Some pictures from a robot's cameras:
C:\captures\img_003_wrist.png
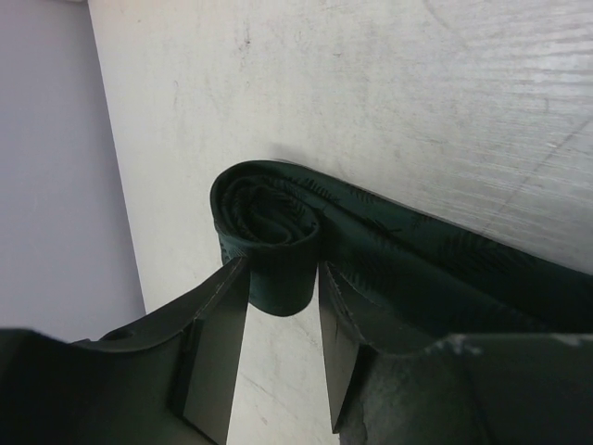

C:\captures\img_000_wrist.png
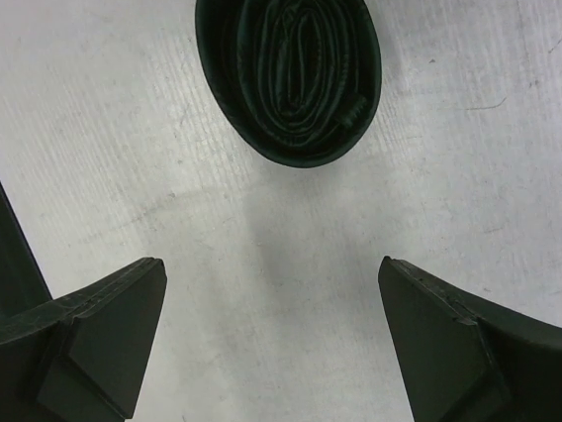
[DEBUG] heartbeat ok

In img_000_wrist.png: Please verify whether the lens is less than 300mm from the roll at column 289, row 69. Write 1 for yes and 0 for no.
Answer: 1
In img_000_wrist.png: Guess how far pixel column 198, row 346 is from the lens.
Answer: roughly 255mm
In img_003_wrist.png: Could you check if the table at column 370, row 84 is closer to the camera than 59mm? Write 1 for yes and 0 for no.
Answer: 0
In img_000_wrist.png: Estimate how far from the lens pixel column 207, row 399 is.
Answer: roughly 263mm
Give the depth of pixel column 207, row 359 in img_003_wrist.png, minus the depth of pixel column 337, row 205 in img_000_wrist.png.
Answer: -140mm
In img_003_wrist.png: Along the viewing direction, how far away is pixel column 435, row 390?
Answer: roughly 35mm
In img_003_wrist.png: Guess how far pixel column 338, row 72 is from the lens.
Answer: roughly 150mm
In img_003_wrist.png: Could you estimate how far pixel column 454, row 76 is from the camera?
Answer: roughly 115mm
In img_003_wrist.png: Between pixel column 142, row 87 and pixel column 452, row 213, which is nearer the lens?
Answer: pixel column 452, row 213
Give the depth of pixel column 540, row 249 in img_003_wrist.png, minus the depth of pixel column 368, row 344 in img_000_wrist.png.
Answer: -134mm
